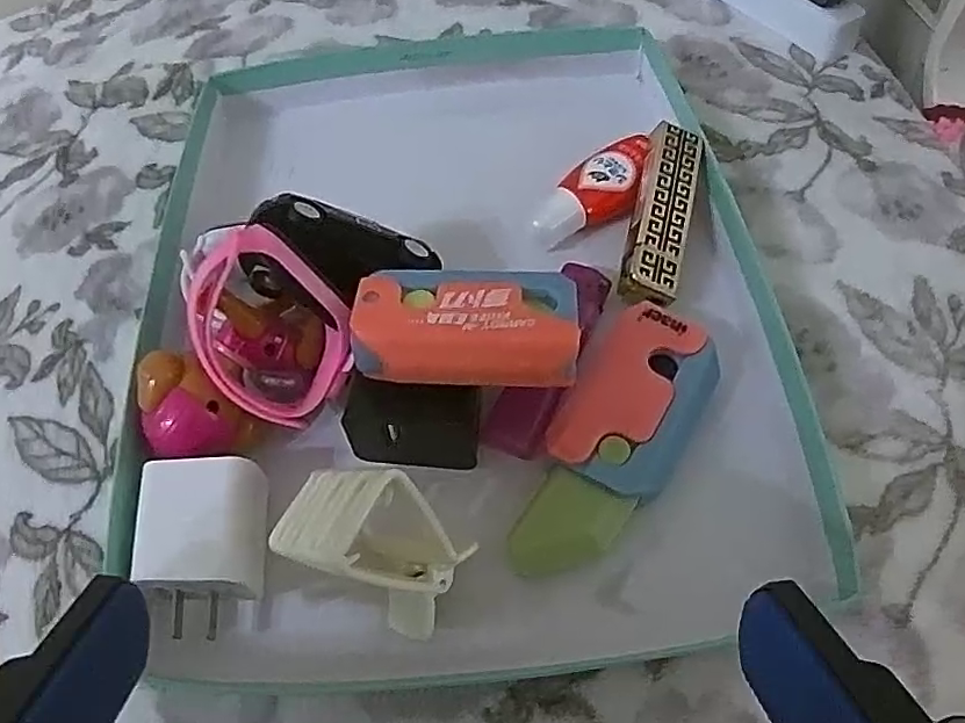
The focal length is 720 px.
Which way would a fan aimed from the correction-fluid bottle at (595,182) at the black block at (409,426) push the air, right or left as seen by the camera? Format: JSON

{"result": "left"}

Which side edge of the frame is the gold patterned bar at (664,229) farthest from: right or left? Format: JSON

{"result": "left"}

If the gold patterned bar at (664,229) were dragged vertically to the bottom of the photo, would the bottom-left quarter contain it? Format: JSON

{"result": "no"}

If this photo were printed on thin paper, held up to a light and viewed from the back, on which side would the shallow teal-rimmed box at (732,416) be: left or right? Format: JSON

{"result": "left"}

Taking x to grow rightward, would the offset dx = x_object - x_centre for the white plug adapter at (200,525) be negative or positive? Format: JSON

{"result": "negative"}

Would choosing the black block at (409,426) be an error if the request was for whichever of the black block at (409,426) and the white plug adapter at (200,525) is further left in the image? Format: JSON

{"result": "yes"}

